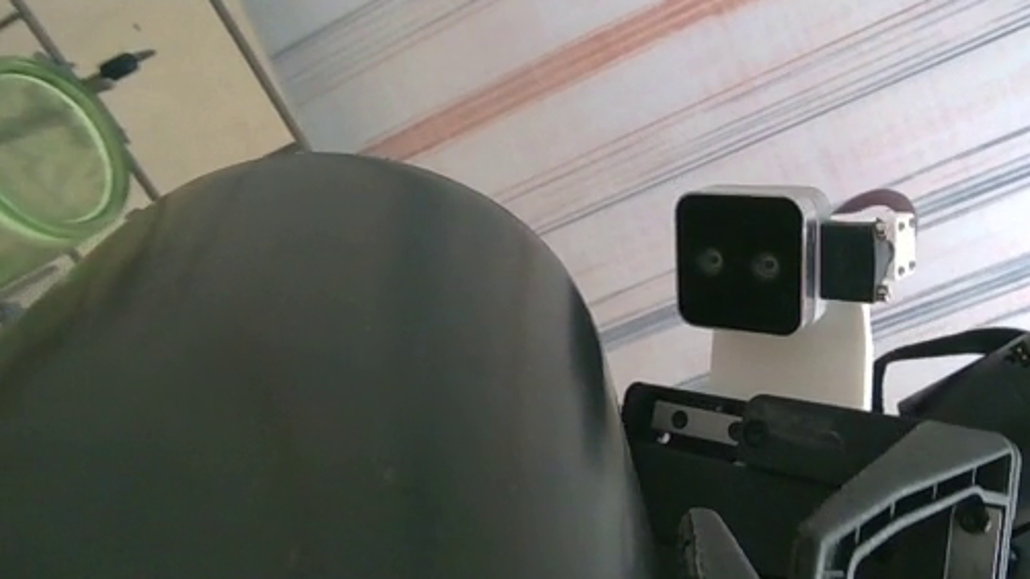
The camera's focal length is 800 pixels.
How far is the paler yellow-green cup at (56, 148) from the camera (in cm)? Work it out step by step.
Actual span ≈ 6.5 cm
Edges: (56, 66), (56, 255)
Apparent span = 255 - 66 = 189 px
Depth = focal length * actual span / apparent span = 800 * 6.5 / 189 = 27.5 cm
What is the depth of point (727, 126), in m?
0.655
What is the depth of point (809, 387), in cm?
24.7
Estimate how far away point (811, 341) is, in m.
0.245
